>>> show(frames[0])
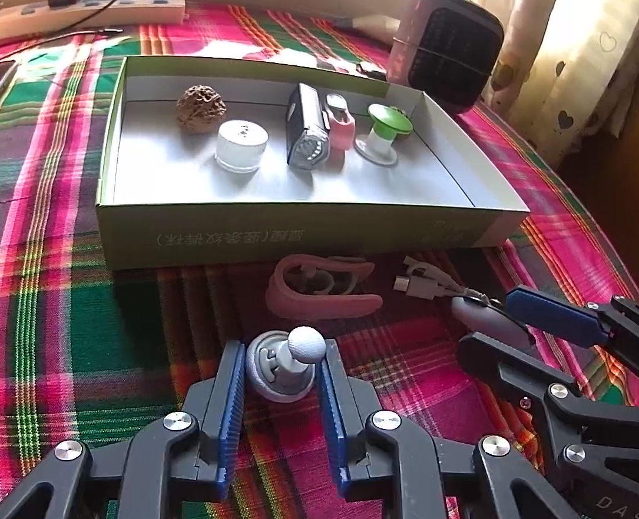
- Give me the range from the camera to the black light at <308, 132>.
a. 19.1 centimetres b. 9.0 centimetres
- a
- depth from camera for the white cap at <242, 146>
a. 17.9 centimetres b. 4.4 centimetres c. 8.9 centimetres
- a
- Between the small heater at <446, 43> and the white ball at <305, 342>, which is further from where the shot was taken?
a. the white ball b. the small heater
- b
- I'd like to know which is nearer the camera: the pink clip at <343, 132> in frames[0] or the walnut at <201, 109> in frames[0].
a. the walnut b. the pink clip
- a
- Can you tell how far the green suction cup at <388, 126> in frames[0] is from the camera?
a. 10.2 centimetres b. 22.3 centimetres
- b
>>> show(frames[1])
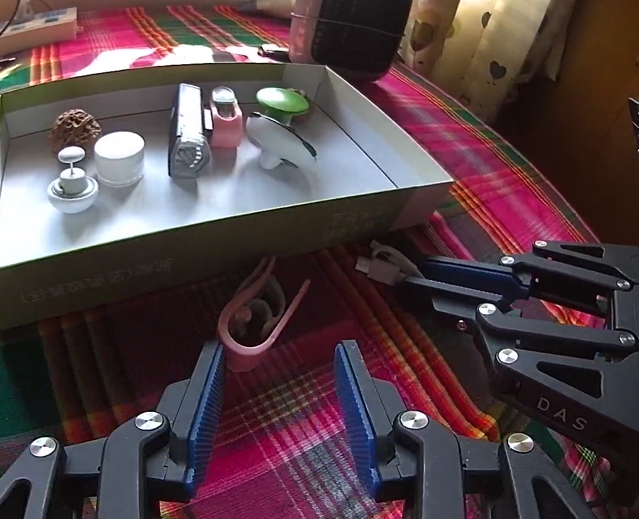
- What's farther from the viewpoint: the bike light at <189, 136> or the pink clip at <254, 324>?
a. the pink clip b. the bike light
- b
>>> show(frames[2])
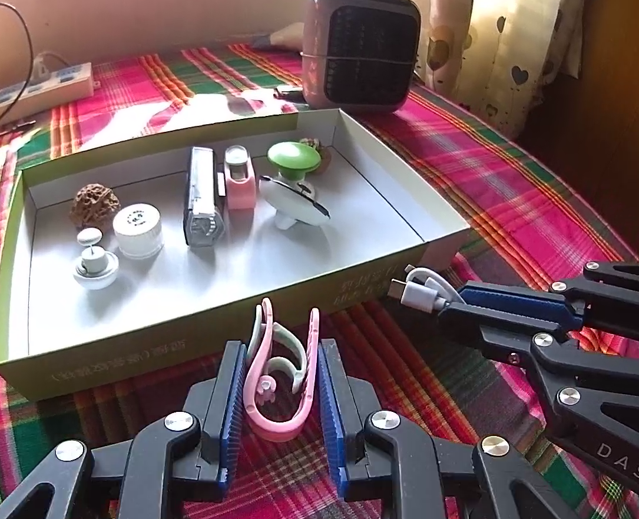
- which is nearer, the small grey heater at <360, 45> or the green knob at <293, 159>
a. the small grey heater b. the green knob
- b
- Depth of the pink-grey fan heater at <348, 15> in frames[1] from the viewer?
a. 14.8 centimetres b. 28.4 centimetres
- b
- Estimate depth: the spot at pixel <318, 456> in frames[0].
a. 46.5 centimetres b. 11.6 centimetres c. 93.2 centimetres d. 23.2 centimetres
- b
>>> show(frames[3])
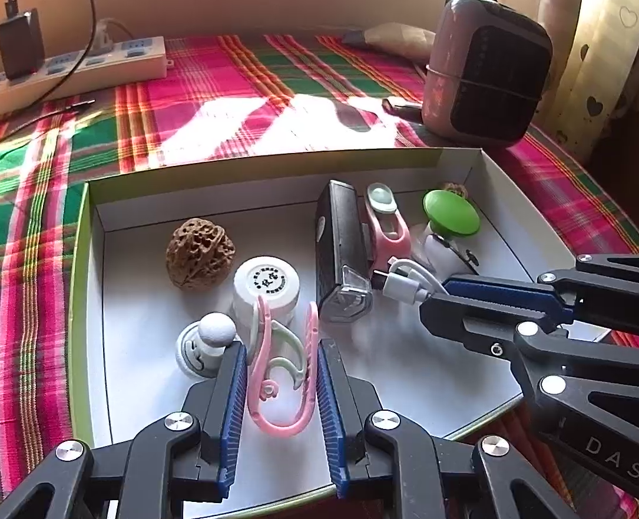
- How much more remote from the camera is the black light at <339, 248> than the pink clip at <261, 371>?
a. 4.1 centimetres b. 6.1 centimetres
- a
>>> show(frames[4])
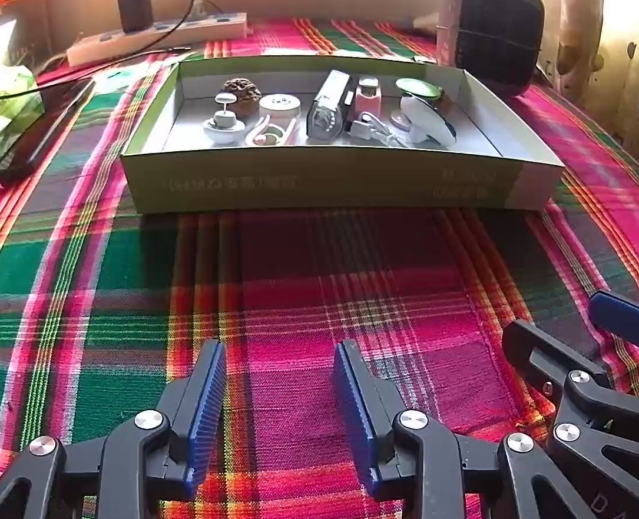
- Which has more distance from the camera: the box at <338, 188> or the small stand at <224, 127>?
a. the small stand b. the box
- a
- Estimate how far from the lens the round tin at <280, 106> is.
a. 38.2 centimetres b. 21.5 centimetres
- b
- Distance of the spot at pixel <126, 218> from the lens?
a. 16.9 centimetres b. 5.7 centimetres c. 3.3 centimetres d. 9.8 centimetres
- a
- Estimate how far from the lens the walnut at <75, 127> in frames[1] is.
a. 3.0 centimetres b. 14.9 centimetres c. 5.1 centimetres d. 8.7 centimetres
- b
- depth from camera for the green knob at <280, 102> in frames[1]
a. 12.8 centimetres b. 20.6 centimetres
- b
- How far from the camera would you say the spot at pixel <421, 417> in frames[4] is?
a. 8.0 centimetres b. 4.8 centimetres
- a
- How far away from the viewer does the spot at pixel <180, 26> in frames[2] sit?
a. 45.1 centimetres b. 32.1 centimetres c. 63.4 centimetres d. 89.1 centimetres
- a
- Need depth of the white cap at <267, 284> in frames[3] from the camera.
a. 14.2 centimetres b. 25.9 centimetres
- a
